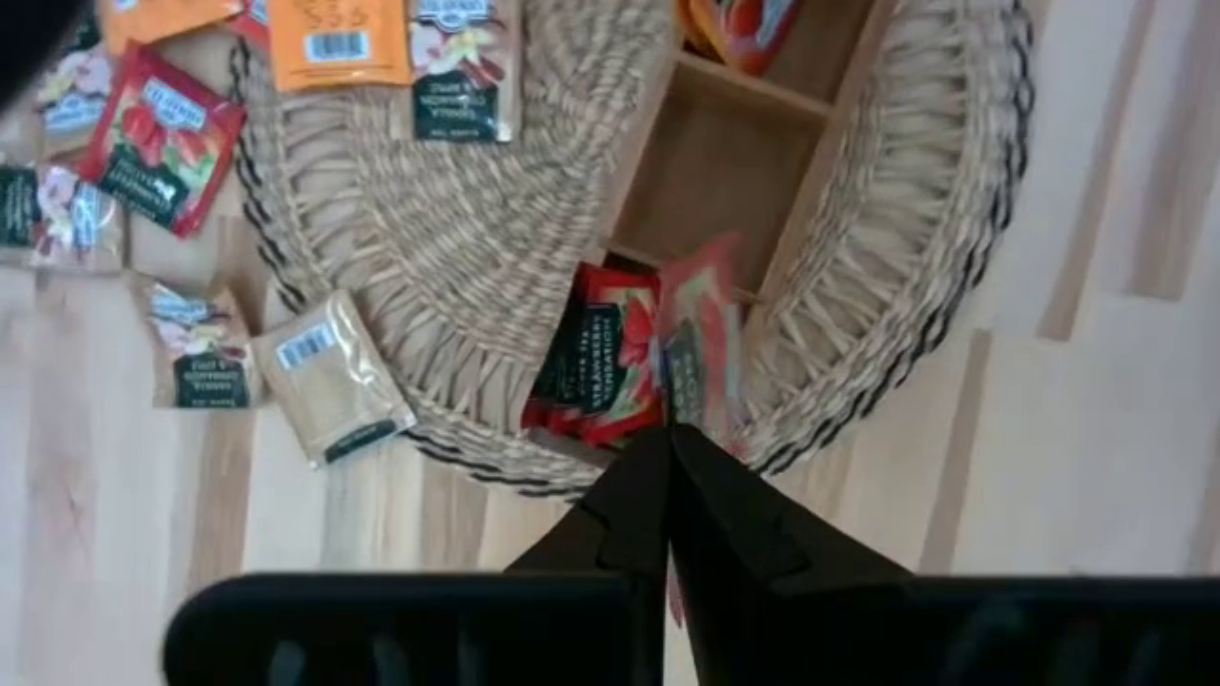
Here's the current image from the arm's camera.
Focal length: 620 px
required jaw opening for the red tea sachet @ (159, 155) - 0.068m
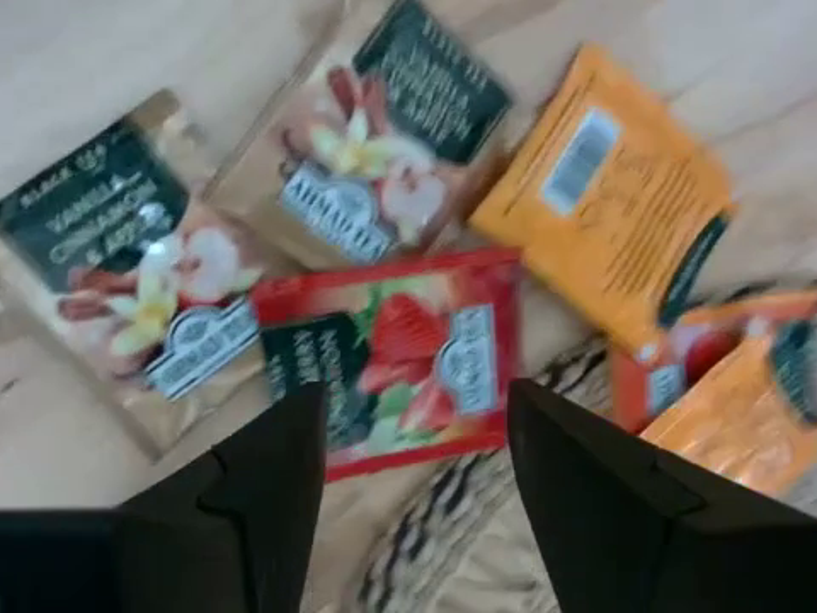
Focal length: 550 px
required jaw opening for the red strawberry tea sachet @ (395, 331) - 0.074m
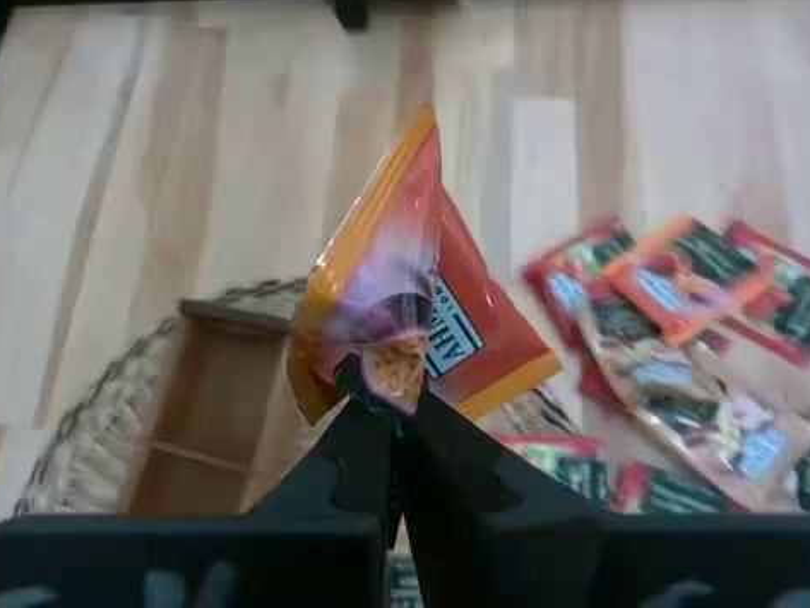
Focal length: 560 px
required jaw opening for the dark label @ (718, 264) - 0.041m
